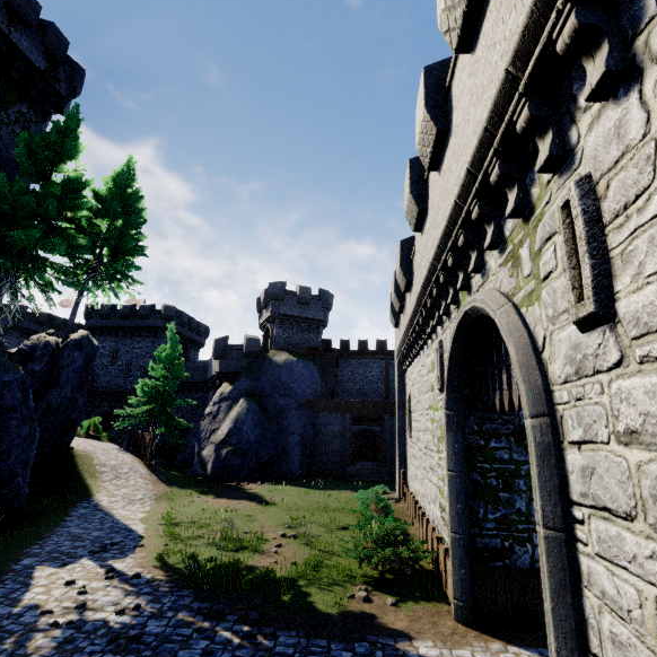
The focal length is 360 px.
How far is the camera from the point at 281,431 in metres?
28.2

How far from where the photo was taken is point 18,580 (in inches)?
381

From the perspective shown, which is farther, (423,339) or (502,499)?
(423,339)

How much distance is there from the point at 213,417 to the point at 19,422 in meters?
16.1

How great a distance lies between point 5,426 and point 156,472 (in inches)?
437

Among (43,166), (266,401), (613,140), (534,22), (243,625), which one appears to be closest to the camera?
(613,140)

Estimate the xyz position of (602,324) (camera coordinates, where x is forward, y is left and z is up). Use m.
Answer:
(3.30, -2.57, 0.04)

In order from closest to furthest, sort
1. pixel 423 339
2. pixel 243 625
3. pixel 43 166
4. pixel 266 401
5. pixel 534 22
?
pixel 534 22
pixel 243 625
pixel 423 339
pixel 43 166
pixel 266 401

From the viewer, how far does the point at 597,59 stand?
10.5ft

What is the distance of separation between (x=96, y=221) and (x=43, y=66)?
11.2 metres

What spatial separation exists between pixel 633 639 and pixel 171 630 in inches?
323

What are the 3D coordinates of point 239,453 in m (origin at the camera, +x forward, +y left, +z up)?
(26.13, 6.30, -8.93)

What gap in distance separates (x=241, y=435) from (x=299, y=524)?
1260cm

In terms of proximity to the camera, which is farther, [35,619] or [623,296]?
[35,619]

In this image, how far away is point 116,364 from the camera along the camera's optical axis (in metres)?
44.7

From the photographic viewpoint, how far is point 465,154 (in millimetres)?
6342

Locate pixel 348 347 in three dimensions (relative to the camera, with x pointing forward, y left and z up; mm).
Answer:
(38962, -2196, -2019)

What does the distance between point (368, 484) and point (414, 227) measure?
61.4ft

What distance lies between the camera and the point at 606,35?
3087mm

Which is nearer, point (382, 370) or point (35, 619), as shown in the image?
point (35, 619)

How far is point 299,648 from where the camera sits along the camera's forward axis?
698 centimetres

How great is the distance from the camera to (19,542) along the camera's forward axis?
41.1ft

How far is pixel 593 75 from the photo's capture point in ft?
10.5
